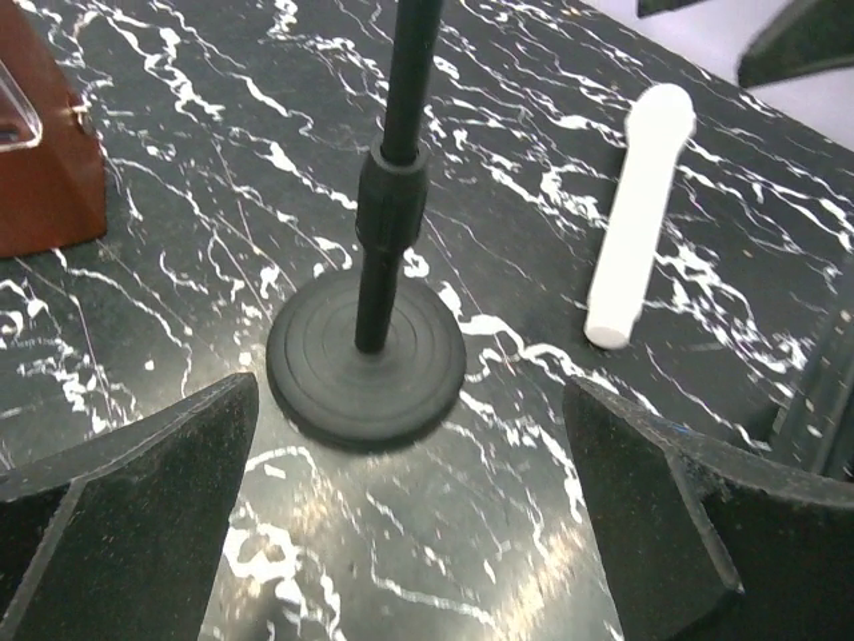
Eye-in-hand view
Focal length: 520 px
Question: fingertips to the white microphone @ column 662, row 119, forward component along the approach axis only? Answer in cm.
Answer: ~28.2 cm

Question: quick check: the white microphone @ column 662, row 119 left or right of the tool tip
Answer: right

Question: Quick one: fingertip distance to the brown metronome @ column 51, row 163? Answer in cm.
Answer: ~24.2 cm

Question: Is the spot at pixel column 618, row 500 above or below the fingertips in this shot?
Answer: below

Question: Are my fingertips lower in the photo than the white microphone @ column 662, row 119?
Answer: yes

